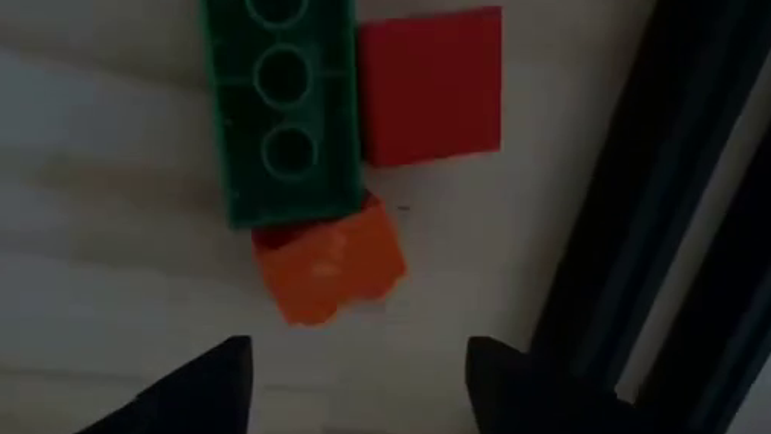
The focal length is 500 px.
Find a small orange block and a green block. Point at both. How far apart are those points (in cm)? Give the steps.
Small orange block: pixel (331, 262), depth ≈ 11.7 cm
Green block: pixel (279, 34), depth ≈ 10.4 cm
Difference in the image plane ≈ 4.9 cm
Depth difference = 11.7 - 10.4 = 1.3 cm
Distance = √(difference in the image plane² + depth difference²) = √(4.9² + 1.3²) = 5.1 cm
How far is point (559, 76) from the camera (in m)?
0.141
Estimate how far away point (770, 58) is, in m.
0.142
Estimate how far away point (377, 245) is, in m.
0.117
